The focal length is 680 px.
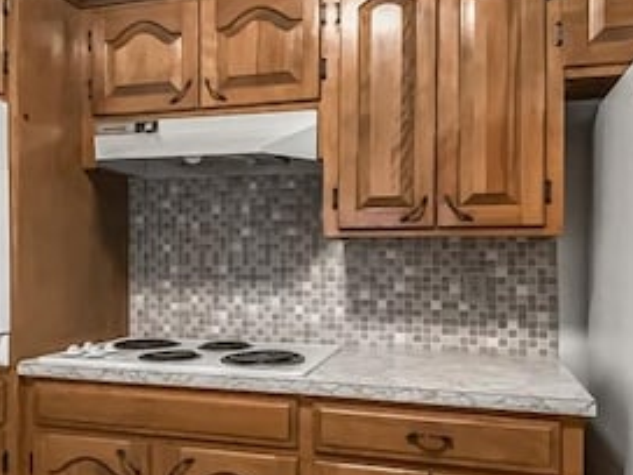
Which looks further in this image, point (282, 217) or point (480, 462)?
point (282, 217)

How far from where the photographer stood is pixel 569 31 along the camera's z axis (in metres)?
1.97

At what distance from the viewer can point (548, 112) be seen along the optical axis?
1.98 metres

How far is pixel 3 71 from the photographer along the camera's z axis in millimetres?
1983

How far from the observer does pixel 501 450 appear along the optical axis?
1.65 m

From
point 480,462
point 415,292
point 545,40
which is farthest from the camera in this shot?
point 415,292

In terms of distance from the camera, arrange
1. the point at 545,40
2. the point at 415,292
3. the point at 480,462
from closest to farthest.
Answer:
the point at 480,462
the point at 545,40
the point at 415,292

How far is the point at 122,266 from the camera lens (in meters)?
2.55

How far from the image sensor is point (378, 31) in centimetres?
209

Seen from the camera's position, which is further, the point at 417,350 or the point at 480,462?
the point at 417,350

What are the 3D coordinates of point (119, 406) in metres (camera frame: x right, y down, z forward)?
(-0.57, 0.49, 1.88)

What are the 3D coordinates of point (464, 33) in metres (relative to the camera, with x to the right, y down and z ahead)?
(0.41, -0.58, 2.04)

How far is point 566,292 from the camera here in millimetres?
2269

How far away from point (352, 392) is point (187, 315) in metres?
0.99

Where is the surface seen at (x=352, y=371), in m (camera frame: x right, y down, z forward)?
(0.09, 0.37, 1.89)

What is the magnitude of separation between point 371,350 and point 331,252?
0.37 meters

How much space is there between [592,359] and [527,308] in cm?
26

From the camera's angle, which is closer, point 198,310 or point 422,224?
point 422,224

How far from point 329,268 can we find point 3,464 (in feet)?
4.09

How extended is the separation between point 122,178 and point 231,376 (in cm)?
110

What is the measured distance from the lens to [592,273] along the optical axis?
7.08 ft

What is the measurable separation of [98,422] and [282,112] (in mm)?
1085

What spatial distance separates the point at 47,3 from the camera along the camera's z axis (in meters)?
2.14
